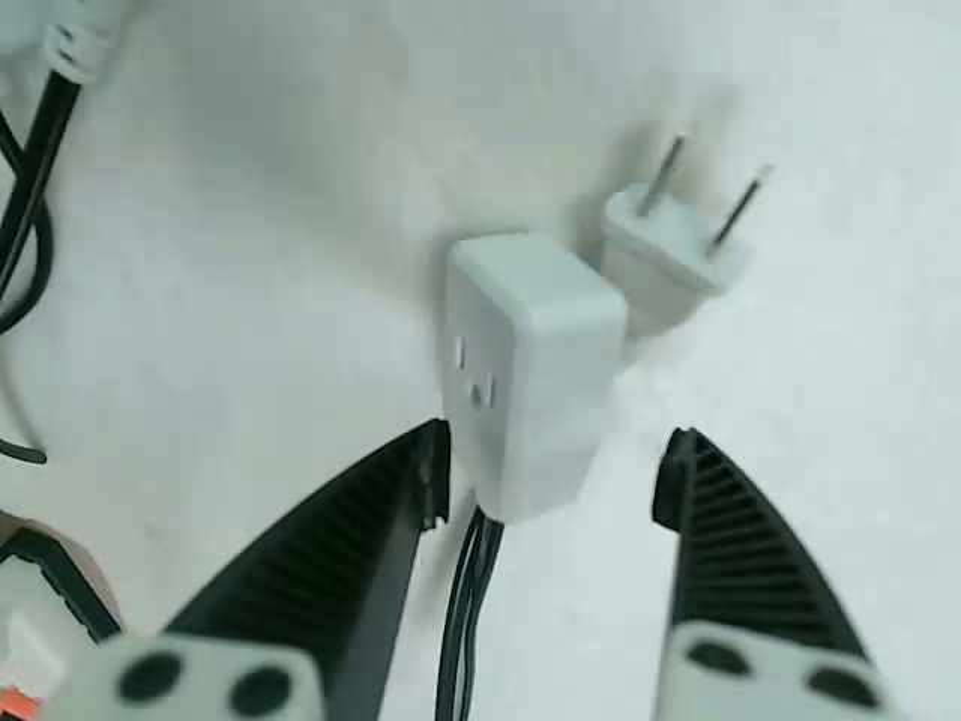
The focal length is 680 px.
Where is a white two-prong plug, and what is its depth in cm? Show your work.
Position in the image: (665, 259)
Edge pixels: (605, 211), (745, 265)
Size in the image = sqrt((745 - 605)^2 + (265 - 211)^2) = 150 px
Actual size ≈ 2.6 cm
Distance from the camera = focal length * actual size / size in the image = 680 * 2.6 / 150 = 11.8 cm
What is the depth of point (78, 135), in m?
0.134
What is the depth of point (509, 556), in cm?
17.4
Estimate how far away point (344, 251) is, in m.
0.136
